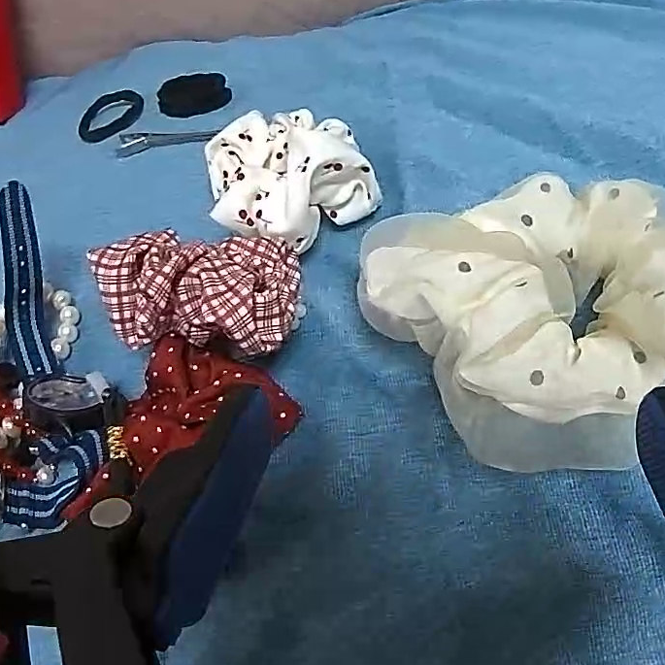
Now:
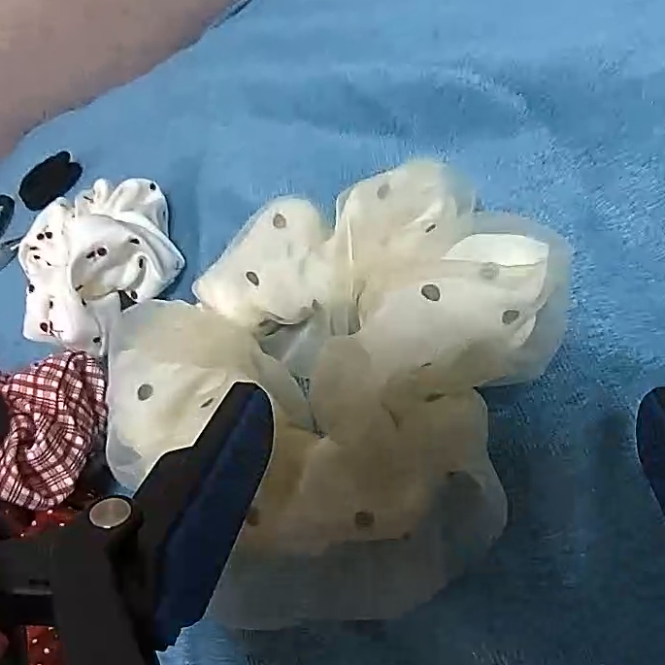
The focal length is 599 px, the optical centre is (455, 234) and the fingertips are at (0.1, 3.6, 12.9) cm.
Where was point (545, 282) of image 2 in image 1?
out of view
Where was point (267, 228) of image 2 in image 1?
[536, 190]
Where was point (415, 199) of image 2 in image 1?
[639, 205]
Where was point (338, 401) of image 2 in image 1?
[617, 309]
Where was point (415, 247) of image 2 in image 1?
[640, 235]
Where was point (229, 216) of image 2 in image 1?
[430, 179]
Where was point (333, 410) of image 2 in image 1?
[605, 316]
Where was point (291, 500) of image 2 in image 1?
[573, 368]
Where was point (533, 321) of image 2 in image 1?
out of view
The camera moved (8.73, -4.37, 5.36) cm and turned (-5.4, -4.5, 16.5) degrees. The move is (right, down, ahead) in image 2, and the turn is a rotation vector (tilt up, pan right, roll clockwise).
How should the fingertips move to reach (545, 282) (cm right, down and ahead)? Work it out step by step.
In image 1: out of view, so can't triangulate
Estimated depth ≈ 12.5 cm
Right of the camera = (x - centre x) · depth / focal length = (545 - 455) · 12.5 / 599 = 1.9 cm
Down from the camera = (y - centre y) · depth / focal length = (282 - 234) · 12.5 / 599 = 1.0 cm
Offset = (right, down, depth) - fingertips = (1.9, 1.0, 12.5) - (0.1, 3.6, 12.9) = (1.8, -2.6, -0.4) cm
Would closing now pinch that exact spot? no
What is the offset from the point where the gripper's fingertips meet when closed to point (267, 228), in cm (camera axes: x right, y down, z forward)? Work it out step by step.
In image 1: (536, 190)
Lens distortion: small
With the camera's turn undone = (536, 190) rotated by (5.4, 4.5, -16.5) degrees = (561, 104)
Parallax in x = 561 - 267 = 294 px
Pixels from centre = 561 - 455 = 106 px
Depth = (focal length · move right - pixels from centre · move ahead) / parallax = (599 · 8.73 - 106 · 5.36) / 294 = (5229.27 - 568.16) / 294 = 4661.11 / 294 = 15.9 cm
Right of the camera ≈ -5.2 cm
Down from the camera ≈ -0.2 cm
Offset = (right, down, depth) - fingertips = (-5.2, -0.2, 15.9) - (0.1, 3.6, 12.9) = (-5.3, -3.8, 3.0) cm
Would closing now pinch that exact spot? no
